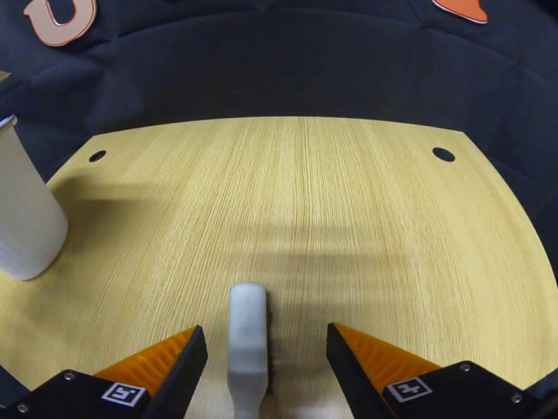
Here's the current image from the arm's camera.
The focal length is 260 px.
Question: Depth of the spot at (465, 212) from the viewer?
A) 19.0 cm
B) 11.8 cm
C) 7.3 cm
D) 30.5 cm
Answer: D

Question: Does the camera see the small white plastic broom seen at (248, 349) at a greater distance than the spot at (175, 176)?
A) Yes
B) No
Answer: B

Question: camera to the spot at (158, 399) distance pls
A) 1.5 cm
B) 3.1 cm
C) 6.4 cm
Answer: C

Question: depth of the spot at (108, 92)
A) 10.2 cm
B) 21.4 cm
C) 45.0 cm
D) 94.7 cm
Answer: C

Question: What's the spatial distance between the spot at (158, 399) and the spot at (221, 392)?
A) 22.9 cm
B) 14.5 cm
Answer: B

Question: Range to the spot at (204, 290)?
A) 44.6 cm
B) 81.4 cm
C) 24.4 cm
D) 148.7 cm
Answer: C

